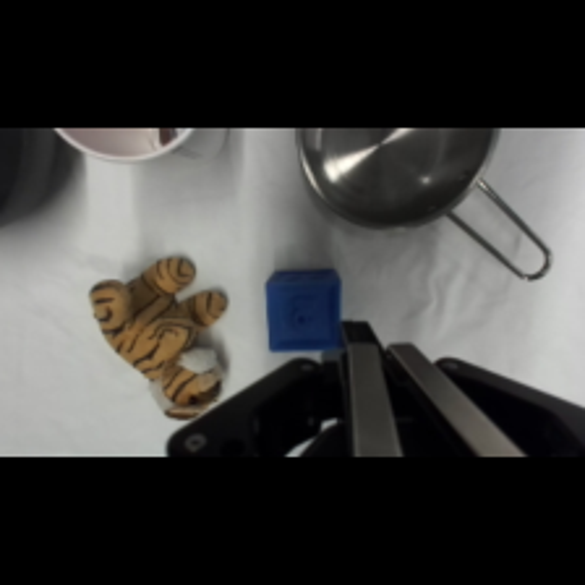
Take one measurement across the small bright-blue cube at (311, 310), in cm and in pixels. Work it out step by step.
Physical span ≈ 5.4 cm
Edges: (267, 310), (338, 310)
Apparent span = 338 - 267 = 71 px
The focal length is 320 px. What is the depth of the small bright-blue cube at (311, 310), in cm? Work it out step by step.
Distance = focal length * physical span / apparent span = 320 * 5.4 / 71 = 24.3 cm
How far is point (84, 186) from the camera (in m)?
0.279
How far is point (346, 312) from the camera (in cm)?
29.5
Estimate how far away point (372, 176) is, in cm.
26.5
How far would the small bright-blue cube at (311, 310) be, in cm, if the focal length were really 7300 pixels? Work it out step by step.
Distance = focal length * physical span / apparent span = 7300 * 5.4 / 71 = 555.2 cm
